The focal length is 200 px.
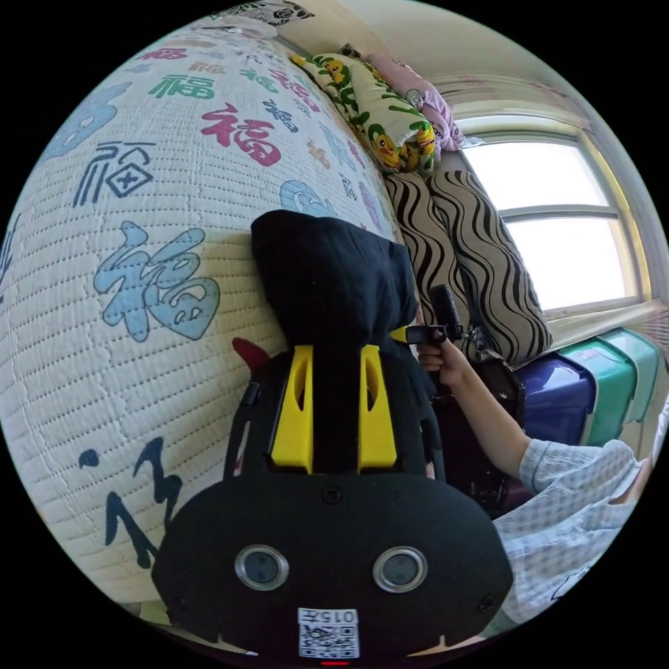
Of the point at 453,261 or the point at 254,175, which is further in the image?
the point at 453,261

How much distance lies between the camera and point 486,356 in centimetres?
81.5

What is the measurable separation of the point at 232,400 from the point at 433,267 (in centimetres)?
99.3

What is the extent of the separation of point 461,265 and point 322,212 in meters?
0.88

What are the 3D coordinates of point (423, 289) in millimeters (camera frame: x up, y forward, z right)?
(245, 885, 425)

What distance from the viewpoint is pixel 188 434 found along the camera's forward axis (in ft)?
0.32

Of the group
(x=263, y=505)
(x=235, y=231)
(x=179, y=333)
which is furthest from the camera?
(x=235, y=231)

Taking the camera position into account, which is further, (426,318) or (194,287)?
(426,318)

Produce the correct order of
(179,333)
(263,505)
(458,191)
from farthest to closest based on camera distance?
(458,191) → (179,333) → (263,505)

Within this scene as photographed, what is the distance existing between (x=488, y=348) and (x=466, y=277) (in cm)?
38.7

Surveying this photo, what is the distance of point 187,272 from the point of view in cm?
11.0

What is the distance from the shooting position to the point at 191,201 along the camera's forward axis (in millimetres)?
107

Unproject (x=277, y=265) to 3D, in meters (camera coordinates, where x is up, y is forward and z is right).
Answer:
(0.054, 0.134, -0.043)

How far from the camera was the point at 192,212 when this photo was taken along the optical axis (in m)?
0.11

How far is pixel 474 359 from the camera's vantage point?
0.85 m

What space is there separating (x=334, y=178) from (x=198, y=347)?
40.2cm

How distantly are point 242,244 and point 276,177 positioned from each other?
122 millimetres

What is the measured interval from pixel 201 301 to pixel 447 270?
3.316ft

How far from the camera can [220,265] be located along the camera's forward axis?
0.13 m

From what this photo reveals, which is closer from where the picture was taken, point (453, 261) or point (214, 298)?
point (214, 298)

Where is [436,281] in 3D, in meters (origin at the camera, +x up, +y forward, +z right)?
(0.286, 0.859, 0.490)

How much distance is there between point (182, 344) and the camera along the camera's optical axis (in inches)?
4.15

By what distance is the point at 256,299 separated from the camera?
15.8 cm
